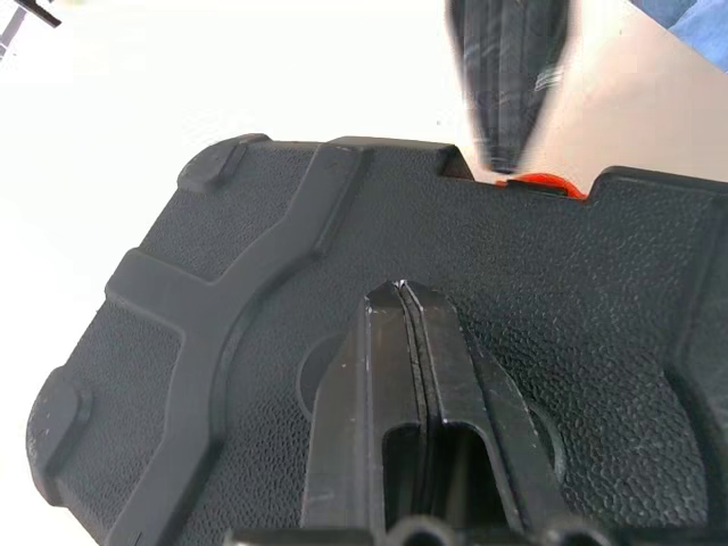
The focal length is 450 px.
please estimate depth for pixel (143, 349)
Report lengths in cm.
13.7 centimetres

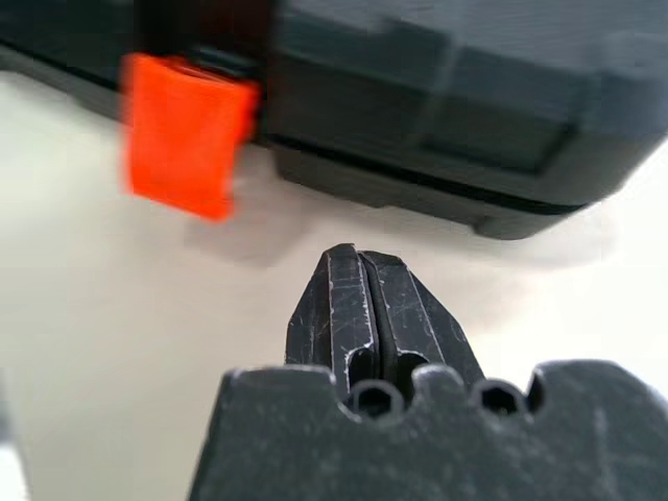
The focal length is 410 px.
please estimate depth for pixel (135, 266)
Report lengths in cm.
13.8 centimetres

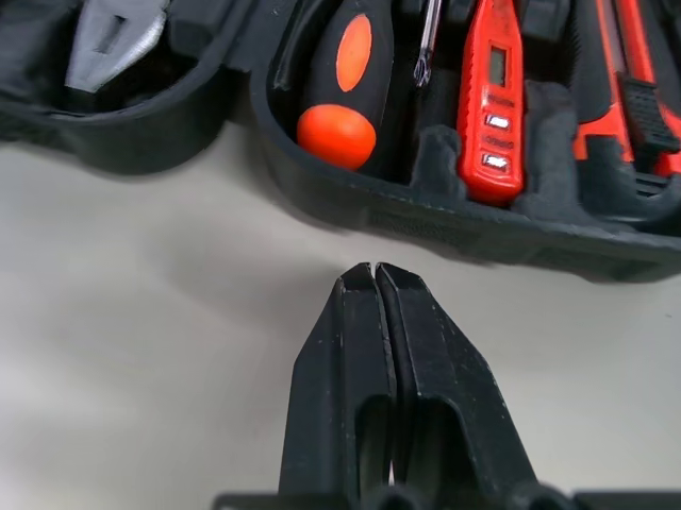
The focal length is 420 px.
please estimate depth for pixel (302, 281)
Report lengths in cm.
11.2 centimetres

